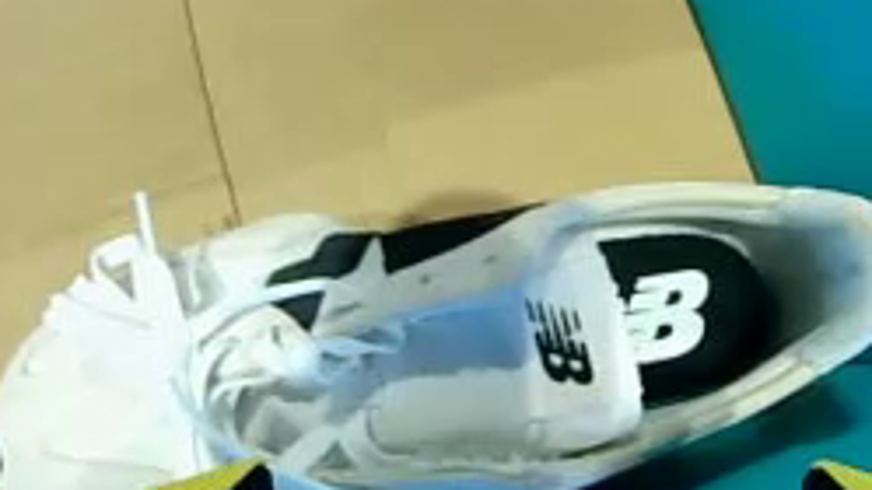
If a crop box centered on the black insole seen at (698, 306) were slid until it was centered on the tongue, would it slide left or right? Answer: left
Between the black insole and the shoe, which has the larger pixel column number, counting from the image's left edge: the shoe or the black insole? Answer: the black insole
